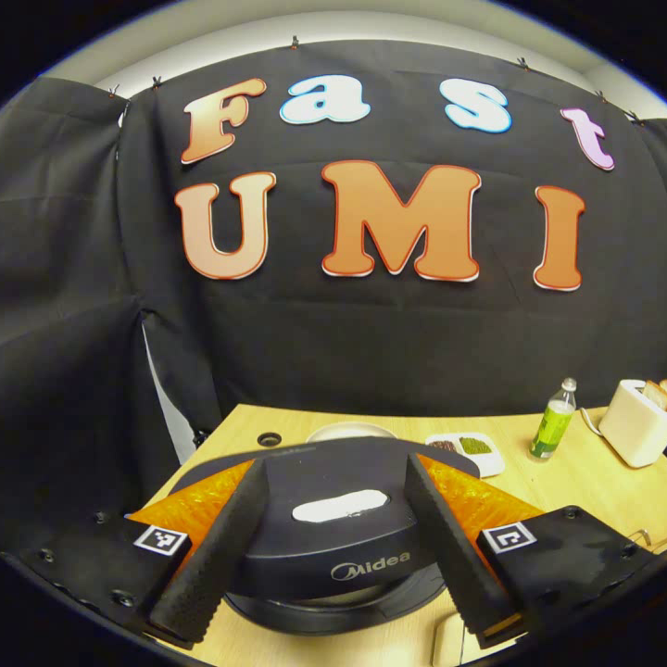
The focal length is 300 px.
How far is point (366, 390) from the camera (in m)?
0.771
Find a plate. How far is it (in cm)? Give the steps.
Location: (349, 429)
Opposite edges: (312, 433), (386, 429)
Apparent size = √((386 - 312)² + (433 - 429)²) = 74 px
Physical size ≈ 17.0 cm
Distance = focal length · physical size / apparent size = 300 · 17.0 / 74 = 68.9 cm
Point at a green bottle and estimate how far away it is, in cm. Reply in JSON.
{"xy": [559, 410], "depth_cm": 43.3}
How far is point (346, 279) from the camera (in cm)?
68.2
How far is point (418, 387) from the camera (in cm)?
73.9
